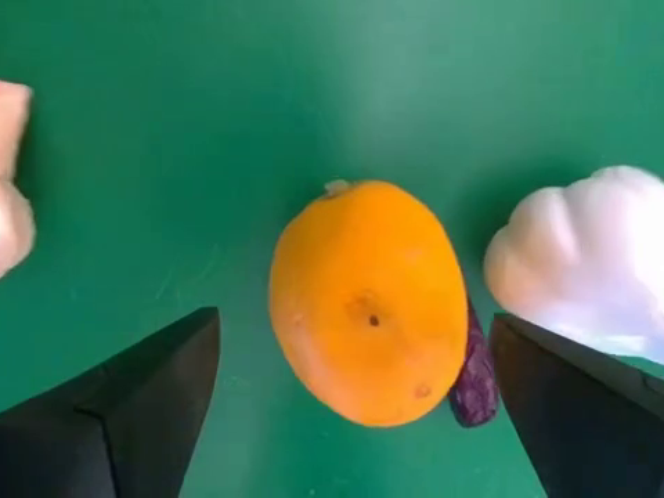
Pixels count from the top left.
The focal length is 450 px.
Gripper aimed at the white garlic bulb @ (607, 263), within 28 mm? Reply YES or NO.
NO
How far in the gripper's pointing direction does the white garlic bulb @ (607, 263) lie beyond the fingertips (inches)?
Close to 0.5 in.
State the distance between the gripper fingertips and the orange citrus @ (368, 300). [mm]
It's 16 mm.
